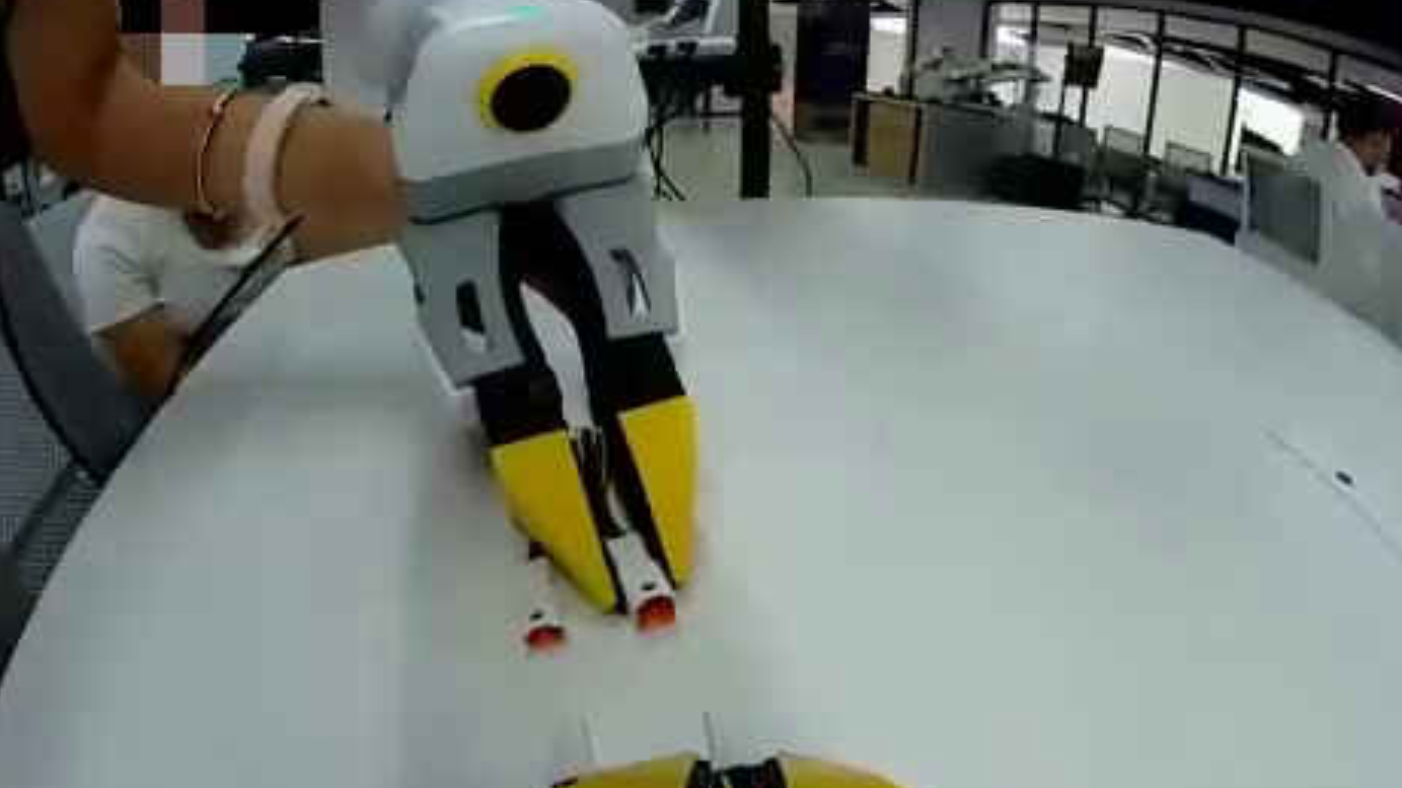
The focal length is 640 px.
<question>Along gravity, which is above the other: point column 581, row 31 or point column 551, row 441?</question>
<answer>point column 581, row 31</answer>
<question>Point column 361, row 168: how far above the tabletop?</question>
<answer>approximately 0.100 m</answer>
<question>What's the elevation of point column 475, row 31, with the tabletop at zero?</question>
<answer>approximately 0.141 m</answer>
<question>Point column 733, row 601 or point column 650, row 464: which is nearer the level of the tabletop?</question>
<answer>point column 733, row 601</answer>
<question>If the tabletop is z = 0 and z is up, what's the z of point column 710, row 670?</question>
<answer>approximately 0.000 m</answer>
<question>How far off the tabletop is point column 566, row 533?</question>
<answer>approximately 0.021 m</answer>
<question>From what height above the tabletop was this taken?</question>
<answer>approximately 0.127 m</answer>
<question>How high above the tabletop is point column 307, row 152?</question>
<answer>approximately 0.111 m</answer>
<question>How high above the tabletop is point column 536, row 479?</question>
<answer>approximately 0.031 m</answer>
